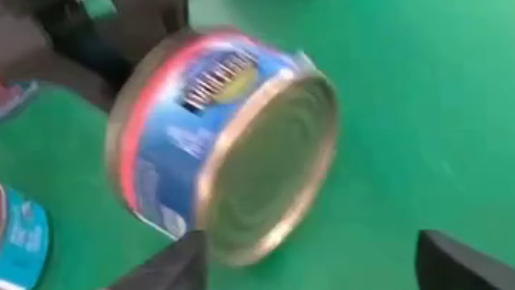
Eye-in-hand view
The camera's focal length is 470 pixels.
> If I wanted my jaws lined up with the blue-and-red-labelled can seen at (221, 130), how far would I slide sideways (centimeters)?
2.7 cm to the left
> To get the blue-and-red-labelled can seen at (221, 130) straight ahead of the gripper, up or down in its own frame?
Up
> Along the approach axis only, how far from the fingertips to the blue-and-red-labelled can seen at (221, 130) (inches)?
Approximately 1.4 in
